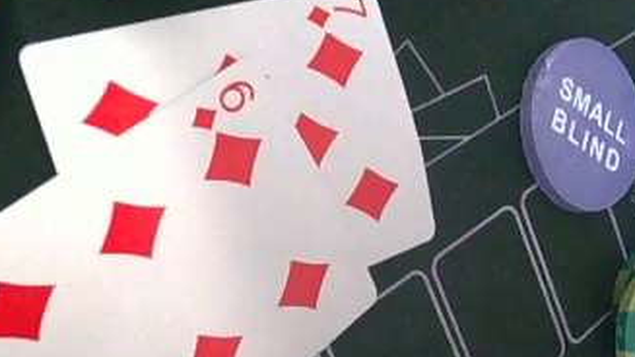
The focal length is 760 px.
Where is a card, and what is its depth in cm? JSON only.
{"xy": [117, 319], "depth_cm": 14.3}
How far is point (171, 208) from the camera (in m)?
0.147
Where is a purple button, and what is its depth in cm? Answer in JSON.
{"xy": [583, 130], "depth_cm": 20.2}
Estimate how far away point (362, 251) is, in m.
0.170
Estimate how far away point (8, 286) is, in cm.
13.3
